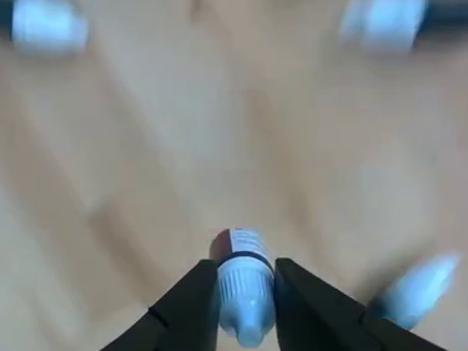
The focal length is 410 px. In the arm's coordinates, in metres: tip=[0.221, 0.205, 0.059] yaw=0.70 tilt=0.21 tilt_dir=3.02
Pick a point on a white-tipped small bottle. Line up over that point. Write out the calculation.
White-tipped small bottle: pixel (237, 251)
Going straight down, the gripper lands at: (252, 281)
Error right in the image ≈ -0.004 m
Error up in the image ≈ 0.009 m
Image right, in the arm's axes = (cos(yaw), sin(yaw)) = (cos(0.70), sin(0.70)) = (0.765, 0.644)
Image up, in the arm's axes = (-sin(yaw), cos(yaw)) = (-0.644, 0.765)
Move = error right × image right + error up × image up = -0.004 × (0.765, 0.644) + 0.009 × (-0.644, 0.765) = (-0.009, 0.004) m
New position = tip + move = (0.221, 0.205) + (-0.009, 0.004) = (0.212, 0.209) m
Length of the move = √((-0.009)² + 0.004²) = 0.010 m
Lined up before the move (within 0.02 m)? 0.010 < 0.02, so yes
